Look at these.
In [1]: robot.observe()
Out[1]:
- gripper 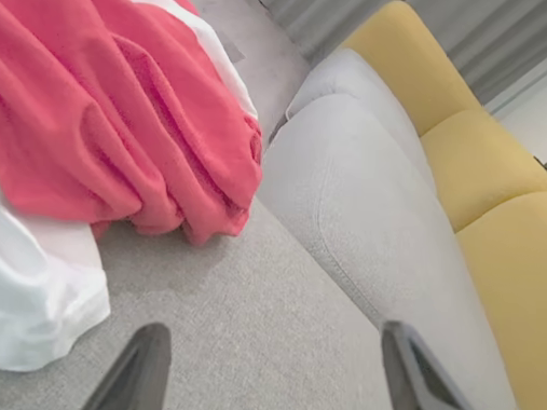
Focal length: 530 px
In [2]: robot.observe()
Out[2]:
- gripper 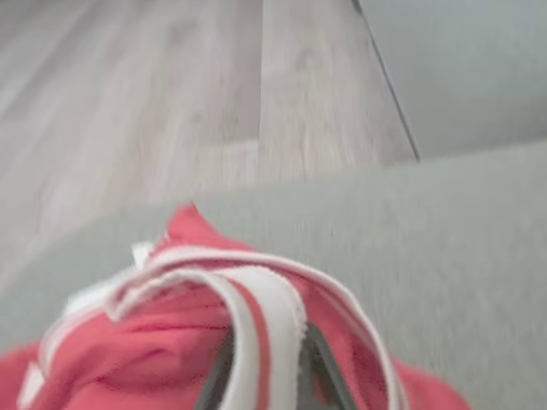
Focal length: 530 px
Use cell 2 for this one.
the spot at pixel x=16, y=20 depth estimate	235.8 centimeters
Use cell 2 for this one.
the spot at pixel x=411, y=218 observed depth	25.5 centimeters
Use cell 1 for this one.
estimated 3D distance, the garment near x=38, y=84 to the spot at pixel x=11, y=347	8.8 centimeters
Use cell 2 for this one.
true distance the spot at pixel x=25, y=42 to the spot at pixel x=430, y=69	184.4 centimeters
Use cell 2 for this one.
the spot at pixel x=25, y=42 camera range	207.5 centimeters
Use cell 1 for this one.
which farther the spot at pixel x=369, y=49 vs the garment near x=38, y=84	The spot at pixel x=369, y=49
